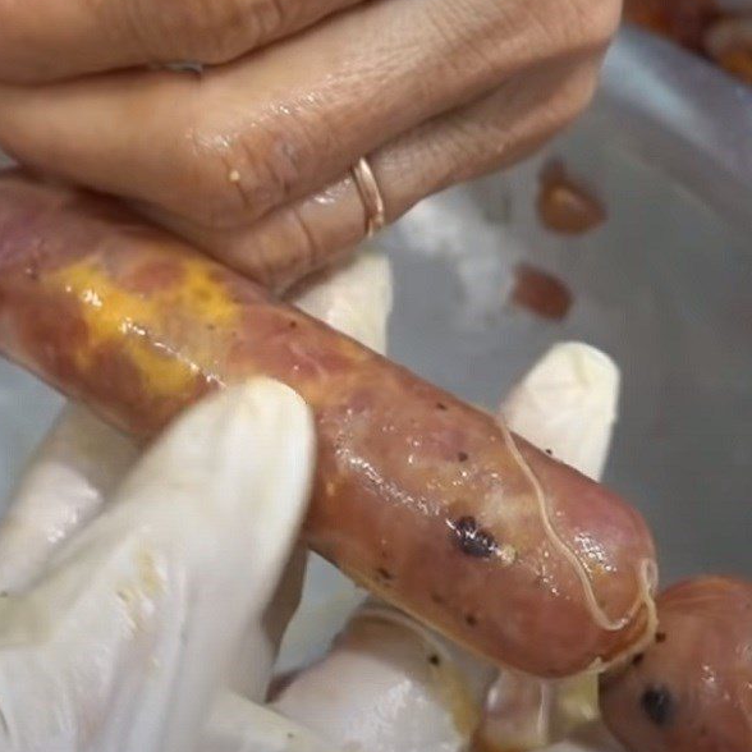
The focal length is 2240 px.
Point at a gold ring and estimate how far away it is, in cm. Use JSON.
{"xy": [370, 197], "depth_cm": 37.4}
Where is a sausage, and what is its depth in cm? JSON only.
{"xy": [368, 412], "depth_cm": 34.6}
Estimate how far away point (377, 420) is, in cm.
34.5
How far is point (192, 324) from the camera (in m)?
0.354
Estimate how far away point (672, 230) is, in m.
0.457
